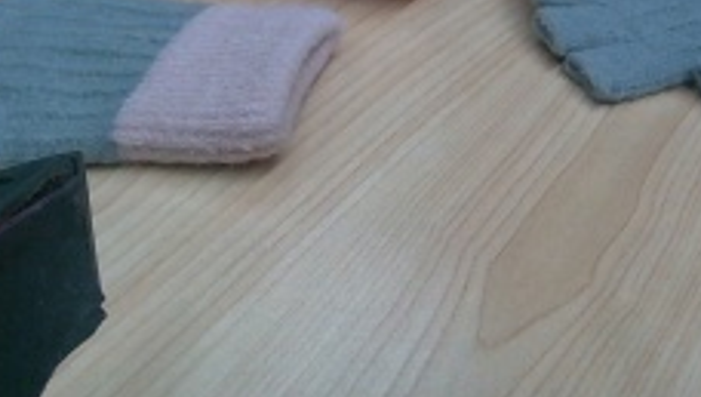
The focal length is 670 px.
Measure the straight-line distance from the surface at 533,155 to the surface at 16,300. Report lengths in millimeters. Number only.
155
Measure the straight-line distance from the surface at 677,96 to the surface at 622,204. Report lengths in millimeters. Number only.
60
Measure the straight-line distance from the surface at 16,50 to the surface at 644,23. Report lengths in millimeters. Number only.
228
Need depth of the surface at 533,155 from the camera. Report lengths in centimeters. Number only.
19.8
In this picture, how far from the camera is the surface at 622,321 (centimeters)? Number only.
15.3
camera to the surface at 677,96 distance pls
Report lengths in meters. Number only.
0.216
